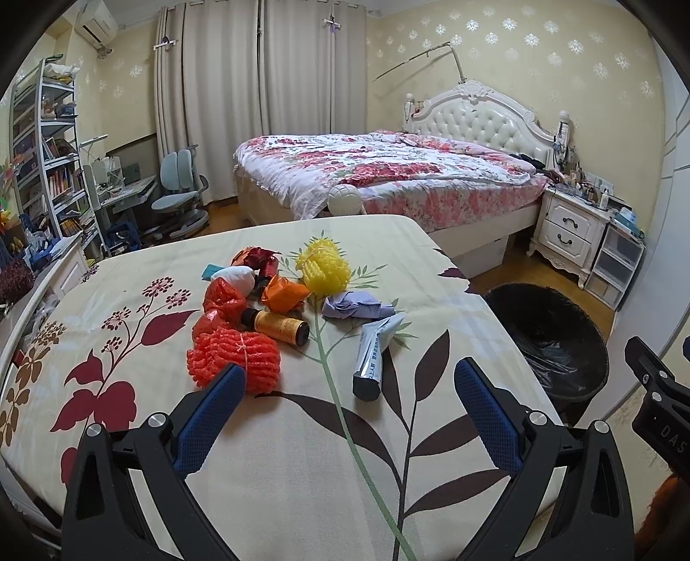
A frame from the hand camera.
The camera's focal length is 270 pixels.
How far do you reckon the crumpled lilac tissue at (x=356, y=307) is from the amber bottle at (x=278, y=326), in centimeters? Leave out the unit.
7.9
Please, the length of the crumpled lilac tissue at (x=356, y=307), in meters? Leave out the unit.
0.072
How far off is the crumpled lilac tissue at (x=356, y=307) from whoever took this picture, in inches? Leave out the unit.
10.4
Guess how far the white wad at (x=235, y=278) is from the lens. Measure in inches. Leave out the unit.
11.2
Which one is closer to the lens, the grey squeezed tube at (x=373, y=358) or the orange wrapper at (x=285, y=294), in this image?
grey squeezed tube
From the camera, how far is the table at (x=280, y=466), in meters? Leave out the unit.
0.155
